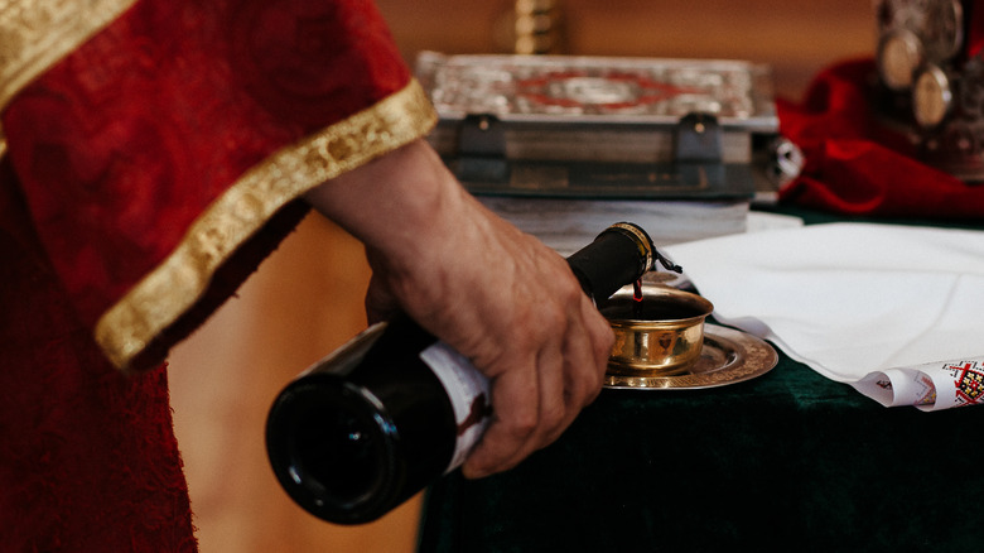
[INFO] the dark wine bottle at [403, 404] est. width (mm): 89
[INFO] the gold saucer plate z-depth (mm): 1048
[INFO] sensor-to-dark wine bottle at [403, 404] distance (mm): 789
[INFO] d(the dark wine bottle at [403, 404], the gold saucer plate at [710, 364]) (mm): 330
